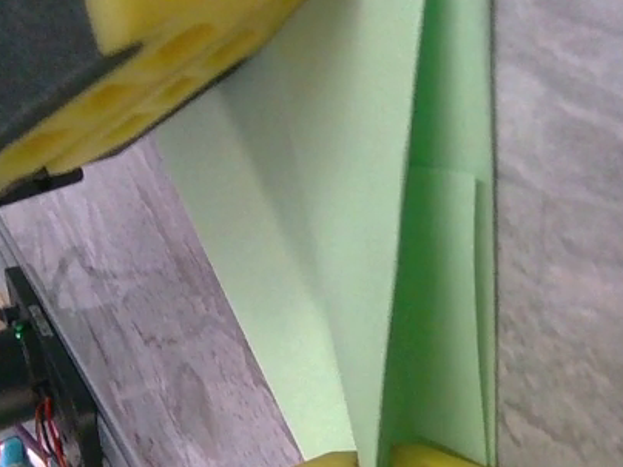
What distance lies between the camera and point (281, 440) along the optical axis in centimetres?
13.9

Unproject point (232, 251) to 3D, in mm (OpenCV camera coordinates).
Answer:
(-16, 4, 128)

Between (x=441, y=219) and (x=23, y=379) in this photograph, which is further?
(x=23, y=379)

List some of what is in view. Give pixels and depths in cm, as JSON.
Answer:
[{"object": "sheet", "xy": [355, 187], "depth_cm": 8.6}]

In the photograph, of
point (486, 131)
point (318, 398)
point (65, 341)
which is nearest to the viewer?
point (486, 131)

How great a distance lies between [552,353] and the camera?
0.07m

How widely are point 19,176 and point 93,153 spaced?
1.6cm

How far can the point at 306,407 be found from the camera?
11.5 cm

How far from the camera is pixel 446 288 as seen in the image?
77 millimetres

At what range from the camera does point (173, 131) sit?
143mm

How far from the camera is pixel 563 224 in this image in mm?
65

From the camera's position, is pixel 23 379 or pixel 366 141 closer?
pixel 366 141

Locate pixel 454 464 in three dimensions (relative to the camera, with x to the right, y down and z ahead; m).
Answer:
(0.020, 0.032, 0.080)

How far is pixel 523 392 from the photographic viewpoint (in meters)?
0.07

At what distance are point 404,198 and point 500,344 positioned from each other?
0.075ft

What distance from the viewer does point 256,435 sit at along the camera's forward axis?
150 millimetres

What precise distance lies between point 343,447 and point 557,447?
0.04 metres
